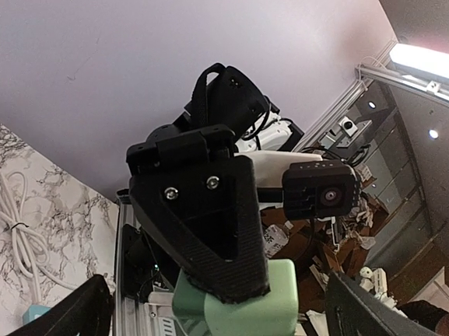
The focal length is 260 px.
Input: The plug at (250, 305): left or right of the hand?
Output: right
